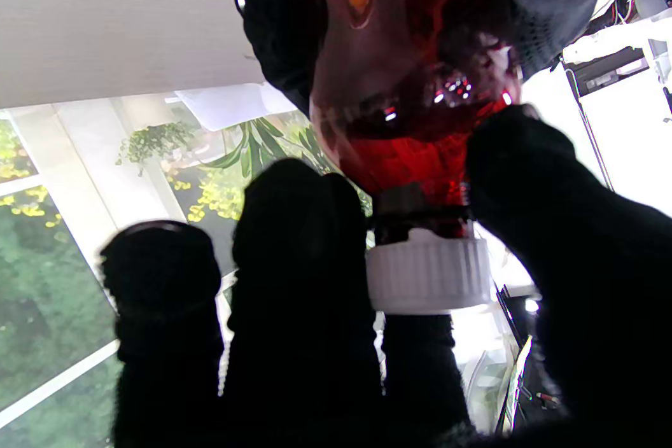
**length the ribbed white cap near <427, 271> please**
about 0.029 m

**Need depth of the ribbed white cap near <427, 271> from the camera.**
about 0.081 m

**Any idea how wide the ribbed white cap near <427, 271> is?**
about 0.020 m

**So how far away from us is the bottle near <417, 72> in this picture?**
about 0.083 m

